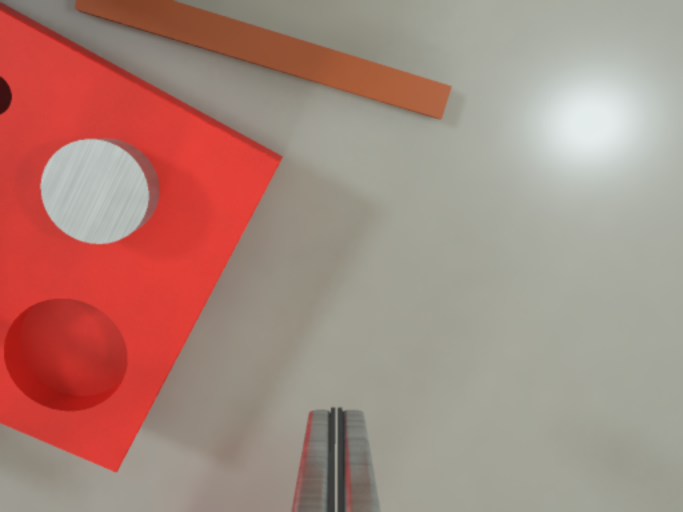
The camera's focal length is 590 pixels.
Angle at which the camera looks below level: 77°
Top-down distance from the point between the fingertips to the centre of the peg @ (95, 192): 0.091 m
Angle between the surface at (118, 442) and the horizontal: 0°
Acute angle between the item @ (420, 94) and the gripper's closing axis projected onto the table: 16°
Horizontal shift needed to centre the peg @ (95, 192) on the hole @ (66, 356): 0.063 m
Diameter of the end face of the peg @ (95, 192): 0.033 m
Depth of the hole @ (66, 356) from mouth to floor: 0.012 m
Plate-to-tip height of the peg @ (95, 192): 0.015 m
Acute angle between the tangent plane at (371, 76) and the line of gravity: 90°
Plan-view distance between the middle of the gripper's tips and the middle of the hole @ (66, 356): 0.093 m
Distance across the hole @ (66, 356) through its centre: 0.043 m
